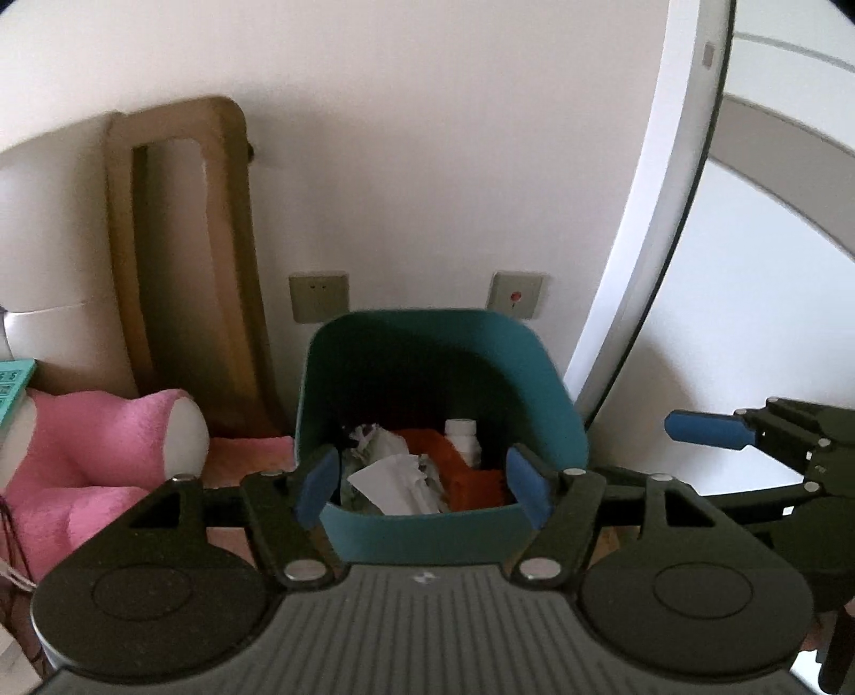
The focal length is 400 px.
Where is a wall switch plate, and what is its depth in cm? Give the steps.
Position in the image: (319, 295)
Opposite edges: (290, 298), (348, 297)
Size in the image = √((348 − 290)² + (298 − 297)²) = 58 px
Real size ≈ 8.3 cm
Depth = focal length × real size ÷ size in the image = 400 × 8.3 ÷ 58 = 57.2 cm
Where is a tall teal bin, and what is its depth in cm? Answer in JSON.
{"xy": [417, 368], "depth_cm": 43.8}
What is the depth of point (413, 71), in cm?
35.2
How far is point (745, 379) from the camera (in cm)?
33.3
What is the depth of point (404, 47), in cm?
33.1
